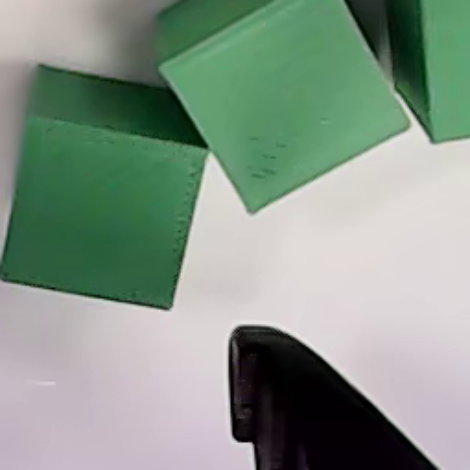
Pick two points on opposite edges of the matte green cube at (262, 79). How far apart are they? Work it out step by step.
Real size ~ 2.1 cm
Endpoints: (191, 119), (356, 28)
Apparent size = sqrt((356 - 191)**2 + (119 - 28)**2) = 188 px
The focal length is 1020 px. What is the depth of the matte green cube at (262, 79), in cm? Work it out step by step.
Distance = focal length * real size / apparent size = 1020 * 2.1 / 188 = 11.4 cm
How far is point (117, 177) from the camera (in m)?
0.11
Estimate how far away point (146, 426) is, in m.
0.14
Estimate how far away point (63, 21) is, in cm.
12.5
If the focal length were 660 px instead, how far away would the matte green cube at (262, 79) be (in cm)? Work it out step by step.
Distance = focal length * real size / apparent size = 660 * 2.1 / 188 = 7.4 cm
